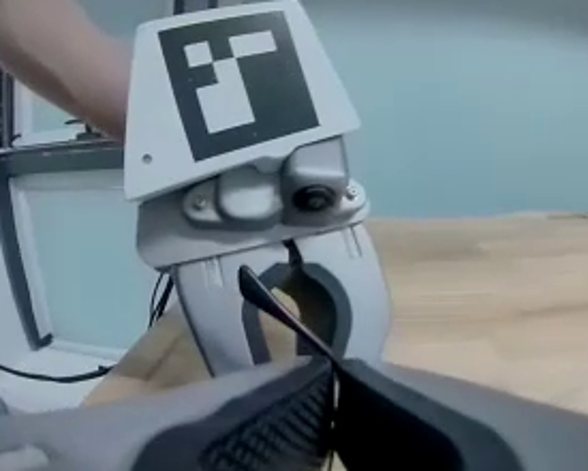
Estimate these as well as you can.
Prompt: So how much further back is the point at (163, 354) than the point at (561, 399), then?
A. 2.8cm
B. 9.5cm
C. 1.5cm
D. 5.2cm
Response: B

Prompt: Camera distance of the point at (172, 384)?
A. 21.5cm
B. 94.0cm
C. 57.5cm
D. 35.1cm
Response: A

Prompt: What is the distance between the camera and the point at (341, 110)?
A. 12.5cm
B. 6.9cm
C. 22.7cm
D. 3.8cm
Response: A

